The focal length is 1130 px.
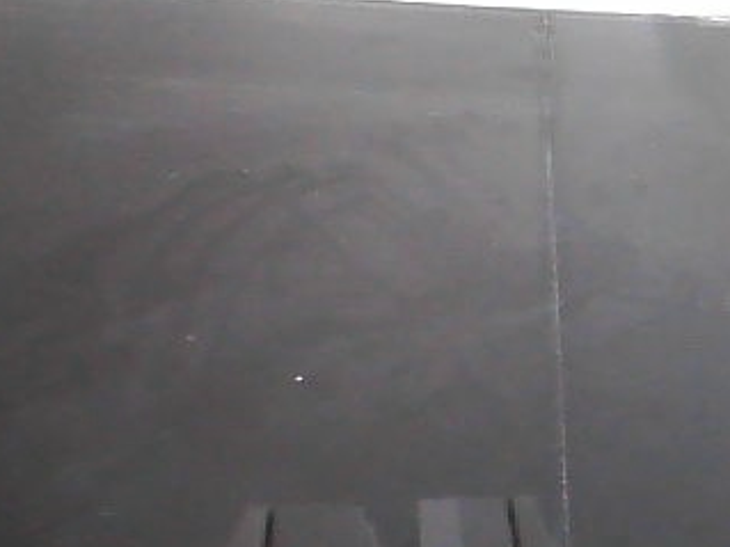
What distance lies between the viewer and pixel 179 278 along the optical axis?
1.511ft

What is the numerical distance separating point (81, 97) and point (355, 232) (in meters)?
0.21

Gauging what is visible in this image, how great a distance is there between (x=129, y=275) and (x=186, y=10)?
0.34 metres

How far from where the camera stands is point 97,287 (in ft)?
1.49

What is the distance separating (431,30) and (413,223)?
0.854 ft

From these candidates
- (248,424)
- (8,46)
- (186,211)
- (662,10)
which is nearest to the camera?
(248,424)

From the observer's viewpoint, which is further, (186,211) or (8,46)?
(8,46)

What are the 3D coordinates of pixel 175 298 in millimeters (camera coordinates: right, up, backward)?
(-75, -10, -447)

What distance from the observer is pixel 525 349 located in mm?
420

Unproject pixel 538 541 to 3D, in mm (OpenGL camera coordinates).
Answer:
(16, -25, -103)

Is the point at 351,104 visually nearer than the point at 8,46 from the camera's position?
Yes

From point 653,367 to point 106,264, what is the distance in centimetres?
22.3

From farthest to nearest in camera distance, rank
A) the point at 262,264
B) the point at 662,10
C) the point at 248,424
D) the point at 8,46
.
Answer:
the point at 662,10 > the point at 8,46 > the point at 262,264 > the point at 248,424

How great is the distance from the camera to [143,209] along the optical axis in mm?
510

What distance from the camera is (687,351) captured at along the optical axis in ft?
1.38

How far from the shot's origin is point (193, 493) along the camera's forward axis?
0.35 metres

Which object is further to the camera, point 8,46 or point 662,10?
point 662,10

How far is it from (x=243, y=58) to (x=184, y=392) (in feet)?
1.09

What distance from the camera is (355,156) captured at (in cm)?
56.2

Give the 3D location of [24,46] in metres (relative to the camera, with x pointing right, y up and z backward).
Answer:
(-0.204, 0.135, -0.687)

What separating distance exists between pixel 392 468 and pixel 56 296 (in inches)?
6.48

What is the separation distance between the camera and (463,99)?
627 mm

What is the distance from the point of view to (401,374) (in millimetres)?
406
